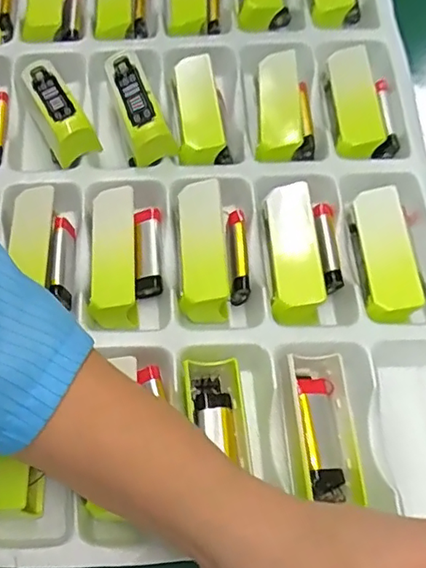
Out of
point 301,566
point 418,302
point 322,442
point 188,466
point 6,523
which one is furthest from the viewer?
point 418,302

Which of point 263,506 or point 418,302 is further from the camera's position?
point 418,302

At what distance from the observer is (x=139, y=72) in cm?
36.9

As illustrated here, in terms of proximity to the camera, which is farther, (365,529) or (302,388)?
(302,388)

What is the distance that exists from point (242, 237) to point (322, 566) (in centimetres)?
20.6

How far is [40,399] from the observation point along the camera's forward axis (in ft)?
0.64

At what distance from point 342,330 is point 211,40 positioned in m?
0.23

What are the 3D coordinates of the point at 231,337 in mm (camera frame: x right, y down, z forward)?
(8, 30, 291)

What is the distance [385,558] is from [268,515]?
1.50 inches

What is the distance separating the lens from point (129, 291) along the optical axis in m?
0.29

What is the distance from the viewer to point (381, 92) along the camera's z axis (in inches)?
15.70

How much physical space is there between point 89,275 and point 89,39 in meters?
0.19

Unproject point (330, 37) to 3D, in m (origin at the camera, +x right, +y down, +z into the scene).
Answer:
(0.070, -0.153, 0.423)

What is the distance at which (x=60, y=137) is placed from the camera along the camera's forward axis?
1.094 feet

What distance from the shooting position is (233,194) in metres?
0.35

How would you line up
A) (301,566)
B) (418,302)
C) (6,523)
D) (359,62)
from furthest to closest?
(359,62) > (418,302) > (6,523) > (301,566)

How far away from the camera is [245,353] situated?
0.29 m

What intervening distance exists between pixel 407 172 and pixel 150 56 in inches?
7.15

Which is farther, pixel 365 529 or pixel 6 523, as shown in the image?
pixel 6 523

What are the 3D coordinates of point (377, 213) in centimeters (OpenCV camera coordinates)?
(8.8, -3.3, 34.1)

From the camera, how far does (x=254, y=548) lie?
17.2 centimetres

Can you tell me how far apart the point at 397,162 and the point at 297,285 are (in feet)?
0.36

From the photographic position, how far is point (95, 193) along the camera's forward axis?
1.095ft
